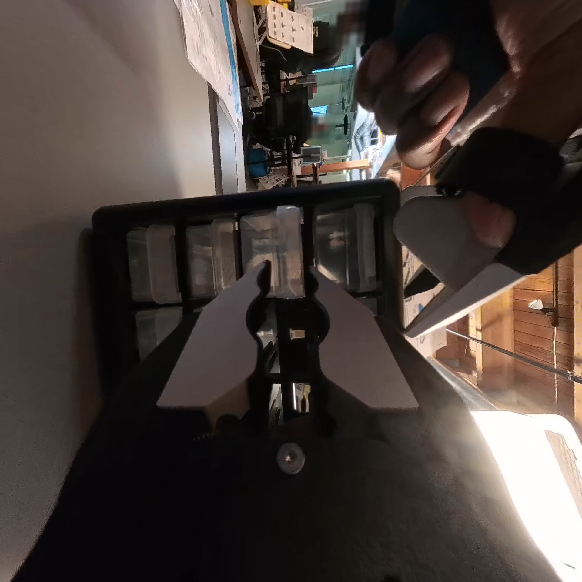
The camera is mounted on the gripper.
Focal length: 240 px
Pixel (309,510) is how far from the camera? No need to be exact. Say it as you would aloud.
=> Four centimetres.
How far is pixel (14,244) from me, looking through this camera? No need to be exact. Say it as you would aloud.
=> Thirteen centimetres.
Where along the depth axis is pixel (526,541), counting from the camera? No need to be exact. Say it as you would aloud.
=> Four centimetres.
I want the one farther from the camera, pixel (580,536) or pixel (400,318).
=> Pixel (580,536).
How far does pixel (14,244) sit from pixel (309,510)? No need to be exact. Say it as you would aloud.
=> Nineteen centimetres.
